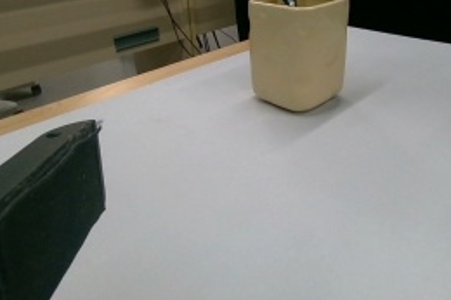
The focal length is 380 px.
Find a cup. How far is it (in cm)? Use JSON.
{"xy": [297, 33], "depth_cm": 35.1}
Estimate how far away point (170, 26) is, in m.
1.70
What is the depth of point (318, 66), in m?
0.37
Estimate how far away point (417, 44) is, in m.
0.58
